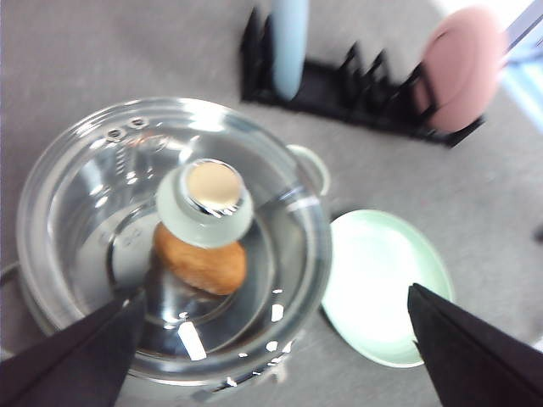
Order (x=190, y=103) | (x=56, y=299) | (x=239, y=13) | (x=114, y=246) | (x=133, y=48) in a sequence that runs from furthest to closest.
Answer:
(x=239, y=13), (x=133, y=48), (x=114, y=246), (x=190, y=103), (x=56, y=299)

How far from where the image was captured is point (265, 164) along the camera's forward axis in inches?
15.49

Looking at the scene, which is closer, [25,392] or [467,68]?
[25,392]

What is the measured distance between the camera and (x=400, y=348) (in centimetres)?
48.3

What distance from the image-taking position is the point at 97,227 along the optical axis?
0.372m

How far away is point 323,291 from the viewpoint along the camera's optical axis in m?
0.329

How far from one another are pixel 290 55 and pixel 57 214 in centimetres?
32.3

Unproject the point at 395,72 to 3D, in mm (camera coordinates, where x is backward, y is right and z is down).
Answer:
(-782, 229, -264)

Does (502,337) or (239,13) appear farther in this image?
(239,13)

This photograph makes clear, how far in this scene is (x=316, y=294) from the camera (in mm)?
327

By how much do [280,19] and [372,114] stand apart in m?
0.260

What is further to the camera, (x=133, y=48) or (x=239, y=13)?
(x=239, y=13)

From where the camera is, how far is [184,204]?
26.5cm

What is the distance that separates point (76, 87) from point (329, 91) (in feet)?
1.259

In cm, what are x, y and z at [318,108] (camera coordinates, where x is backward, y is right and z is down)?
(-61.9, 5.8, -15.1)

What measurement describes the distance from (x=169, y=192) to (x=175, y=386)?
0.441 ft

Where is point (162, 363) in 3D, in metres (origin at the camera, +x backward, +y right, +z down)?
(-0.267, -0.083, 0.111)

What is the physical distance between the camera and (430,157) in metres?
0.691

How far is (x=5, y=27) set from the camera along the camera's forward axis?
0.501 metres

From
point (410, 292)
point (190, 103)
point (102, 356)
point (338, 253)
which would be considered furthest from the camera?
point (338, 253)

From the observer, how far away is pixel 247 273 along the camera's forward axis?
0.420m

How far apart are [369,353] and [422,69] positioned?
484 mm

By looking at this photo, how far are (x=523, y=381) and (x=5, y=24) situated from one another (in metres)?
0.653
